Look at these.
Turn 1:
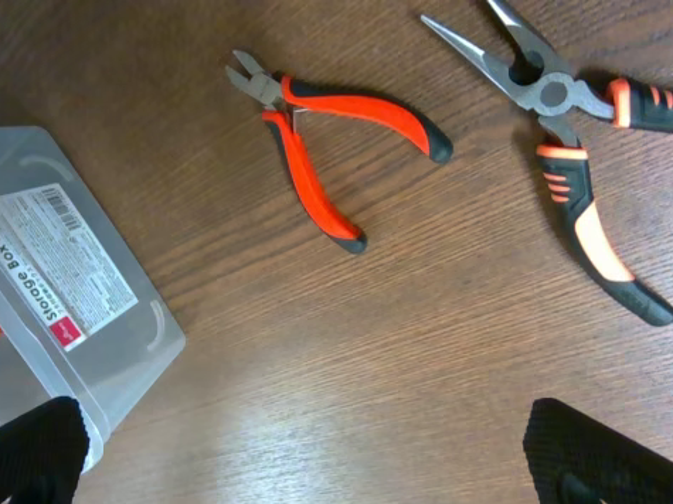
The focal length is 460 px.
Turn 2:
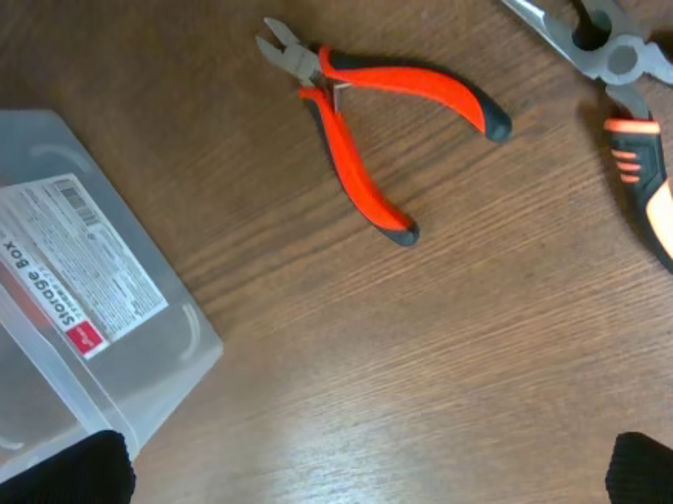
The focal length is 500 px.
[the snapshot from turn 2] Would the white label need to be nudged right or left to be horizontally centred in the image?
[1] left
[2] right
[2]
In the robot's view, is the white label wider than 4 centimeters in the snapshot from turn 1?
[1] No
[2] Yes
[2]
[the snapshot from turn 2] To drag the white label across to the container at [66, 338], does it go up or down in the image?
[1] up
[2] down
[2]
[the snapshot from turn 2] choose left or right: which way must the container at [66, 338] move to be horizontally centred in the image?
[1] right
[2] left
[1]
